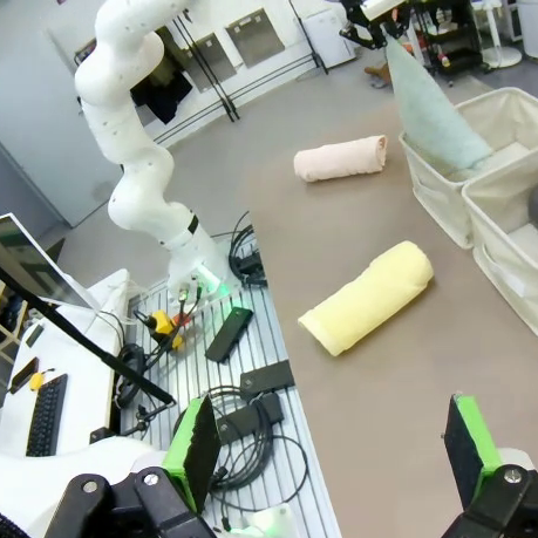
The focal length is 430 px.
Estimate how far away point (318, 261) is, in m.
0.838
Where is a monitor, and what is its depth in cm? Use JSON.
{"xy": [0, 237], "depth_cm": 92.7}
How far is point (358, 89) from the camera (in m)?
3.330
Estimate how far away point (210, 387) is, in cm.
93.5
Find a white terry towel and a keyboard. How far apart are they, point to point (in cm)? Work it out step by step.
White terry towel: pixel (358, 157), depth ~ 92.8 cm
Keyboard: pixel (49, 401), depth ~ 98.2 cm
Gap in the image plane ~ 103.1 cm
Depth gap = 98.2 - 92.8 = 5.4 cm
Total distance = sqrt(gap in the image plane**2 + depth gap**2) = sqrt(103.1**2 + 5.4**2) = 103.2 cm
